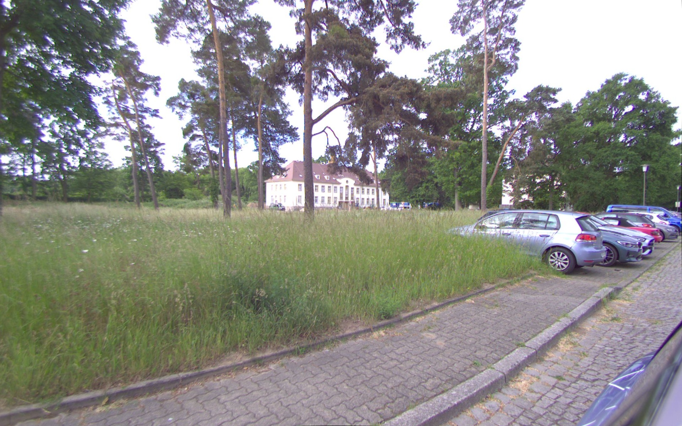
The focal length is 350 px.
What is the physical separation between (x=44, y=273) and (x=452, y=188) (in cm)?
5998

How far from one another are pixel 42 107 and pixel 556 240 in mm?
18034

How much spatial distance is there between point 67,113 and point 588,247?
18007 millimetres

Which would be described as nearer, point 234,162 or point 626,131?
point 234,162

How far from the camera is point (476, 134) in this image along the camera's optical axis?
55739mm

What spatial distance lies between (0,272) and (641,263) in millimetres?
13511

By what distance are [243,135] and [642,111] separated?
223 ft

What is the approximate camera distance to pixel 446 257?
6126mm

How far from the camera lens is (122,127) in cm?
4839

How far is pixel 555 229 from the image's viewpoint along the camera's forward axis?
27.8ft

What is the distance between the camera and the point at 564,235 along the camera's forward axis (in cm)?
832

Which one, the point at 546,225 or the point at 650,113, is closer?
the point at 546,225

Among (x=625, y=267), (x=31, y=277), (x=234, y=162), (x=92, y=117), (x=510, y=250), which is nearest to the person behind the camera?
(x=31, y=277)

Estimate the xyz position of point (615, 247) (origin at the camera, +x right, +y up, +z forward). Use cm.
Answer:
(754, -100, 953)

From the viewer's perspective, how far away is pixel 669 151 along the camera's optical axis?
2536 inches

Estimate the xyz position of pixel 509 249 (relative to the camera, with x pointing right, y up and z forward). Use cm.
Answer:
(357, -81, 729)

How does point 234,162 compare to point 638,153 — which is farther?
point 638,153

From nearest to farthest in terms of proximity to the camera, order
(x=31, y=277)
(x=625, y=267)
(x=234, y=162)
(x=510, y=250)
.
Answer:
(x=31, y=277) < (x=510, y=250) < (x=625, y=267) < (x=234, y=162)

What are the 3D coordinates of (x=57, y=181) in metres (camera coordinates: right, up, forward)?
(-63.02, 5.99, 79.50)

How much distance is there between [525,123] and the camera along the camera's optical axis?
53.1 metres

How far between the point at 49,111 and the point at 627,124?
265ft

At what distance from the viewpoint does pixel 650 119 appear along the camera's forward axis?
208ft

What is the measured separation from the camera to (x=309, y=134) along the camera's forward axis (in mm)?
15454
